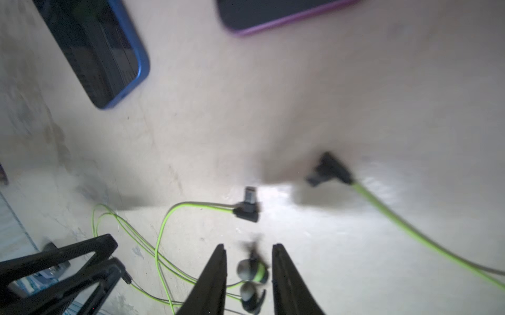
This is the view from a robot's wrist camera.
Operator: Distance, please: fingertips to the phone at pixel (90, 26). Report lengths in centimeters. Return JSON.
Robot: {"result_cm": 18.2}
